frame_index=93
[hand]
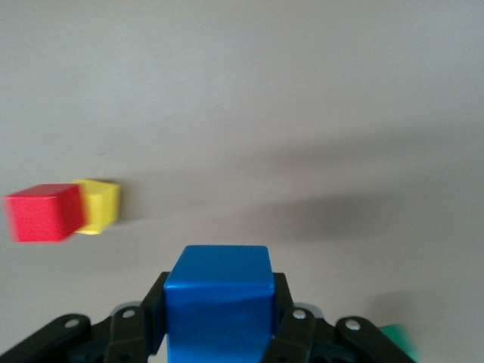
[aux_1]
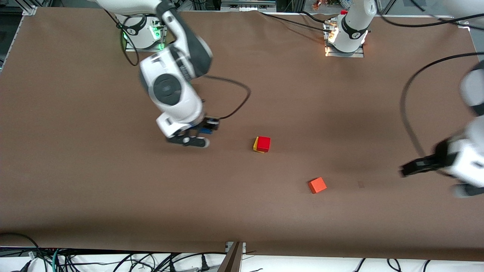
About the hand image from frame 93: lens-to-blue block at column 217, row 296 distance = 14.3cm.
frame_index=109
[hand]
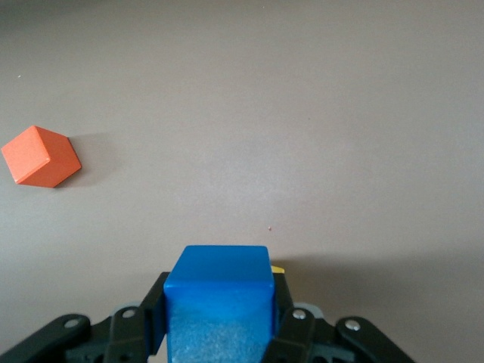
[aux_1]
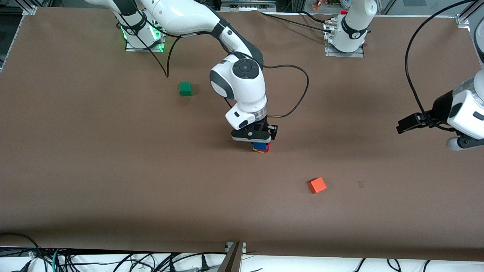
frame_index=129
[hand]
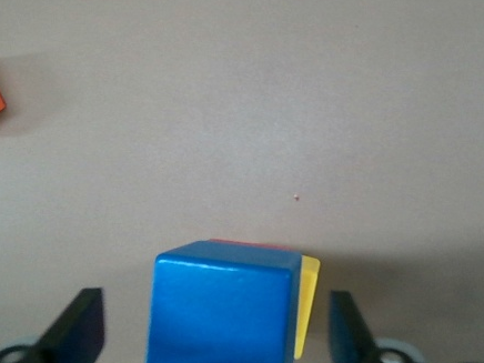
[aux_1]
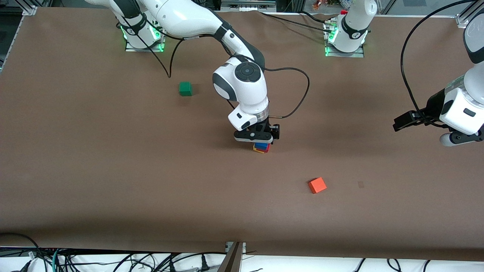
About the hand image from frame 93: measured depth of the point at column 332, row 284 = 39.4cm.
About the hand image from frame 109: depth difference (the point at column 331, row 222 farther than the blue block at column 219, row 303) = 15.6cm.
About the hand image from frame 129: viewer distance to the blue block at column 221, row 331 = 15.8cm.
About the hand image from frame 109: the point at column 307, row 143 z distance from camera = 31.4cm.
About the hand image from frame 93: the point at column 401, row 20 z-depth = 31.3cm.
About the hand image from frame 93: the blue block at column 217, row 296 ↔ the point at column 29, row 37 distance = 37.2cm.
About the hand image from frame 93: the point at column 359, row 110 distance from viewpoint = 33.7cm.
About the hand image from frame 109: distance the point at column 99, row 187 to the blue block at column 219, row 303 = 27.3cm.
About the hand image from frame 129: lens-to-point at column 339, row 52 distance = 29.1cm.
